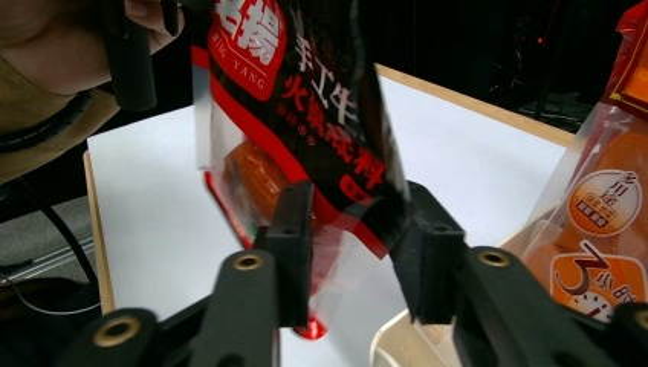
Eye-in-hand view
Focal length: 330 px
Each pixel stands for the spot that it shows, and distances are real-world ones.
So how far is the spot at pixel (304,246) from the spot at pixel (492,42)? Roughly is fine.
Answer: 174 centimetres.
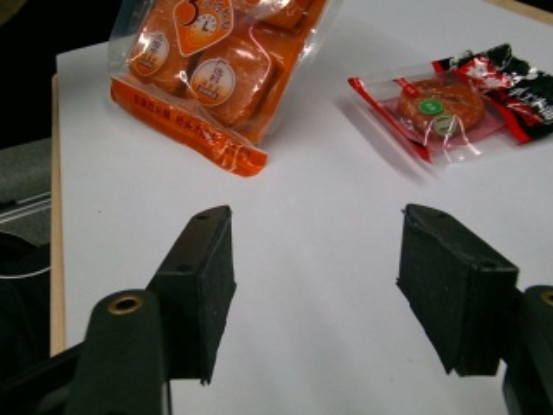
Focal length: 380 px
So how far is the small packet at (458,99) from the swinging bag at (213,66)? Roughly is fine.
Answer: 19 centimetres.
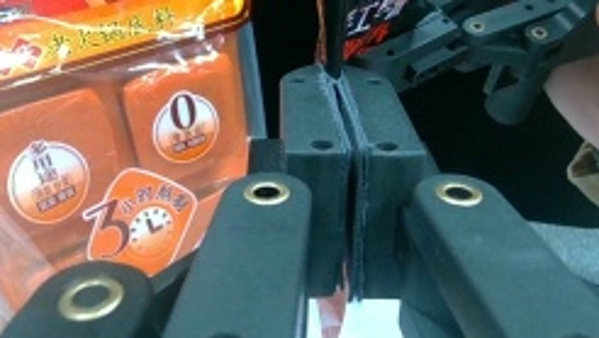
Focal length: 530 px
So how far is the spot at pixel (553,18) from the large orange packet at (25,23)? Roughly is fine.
Answer: 21 centimetres.
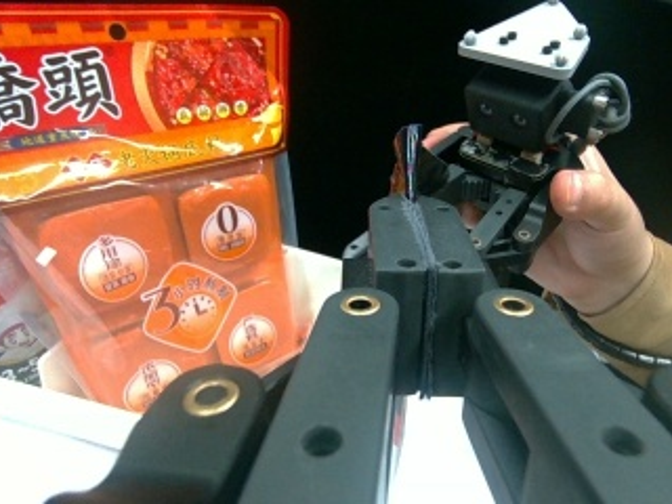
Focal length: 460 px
So how far is the clock at (187,309) from the spot at pixel (580,129)? Roughly is fine.
Answer: 25 centimetres.
